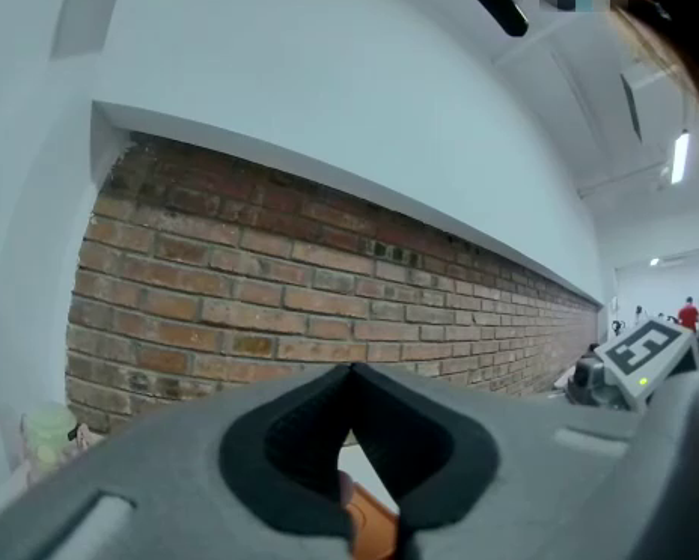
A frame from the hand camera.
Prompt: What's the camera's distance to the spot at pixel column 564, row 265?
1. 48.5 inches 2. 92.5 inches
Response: 1

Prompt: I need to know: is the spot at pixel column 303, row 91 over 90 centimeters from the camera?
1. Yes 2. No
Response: 2

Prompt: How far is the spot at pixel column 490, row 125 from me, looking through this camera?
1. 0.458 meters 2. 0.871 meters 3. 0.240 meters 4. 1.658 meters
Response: 2

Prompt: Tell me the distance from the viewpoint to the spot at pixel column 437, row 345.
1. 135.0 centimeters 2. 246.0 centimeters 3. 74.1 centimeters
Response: 3

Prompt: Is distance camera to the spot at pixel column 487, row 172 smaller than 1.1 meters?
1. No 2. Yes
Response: 2

